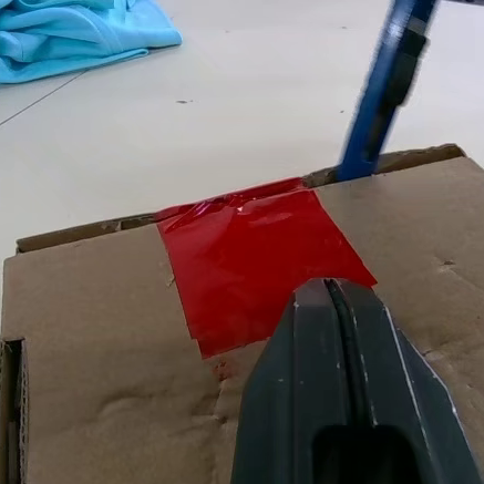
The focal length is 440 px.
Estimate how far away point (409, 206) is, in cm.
13.3
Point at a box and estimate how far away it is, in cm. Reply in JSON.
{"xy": [124, 371], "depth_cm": 9.3}
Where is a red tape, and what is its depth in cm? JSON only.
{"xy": [245, 248], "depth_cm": 11.8}
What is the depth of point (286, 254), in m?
0.116
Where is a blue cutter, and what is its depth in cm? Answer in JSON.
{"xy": [402, 41], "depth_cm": 12.9}
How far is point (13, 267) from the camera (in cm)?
11.3
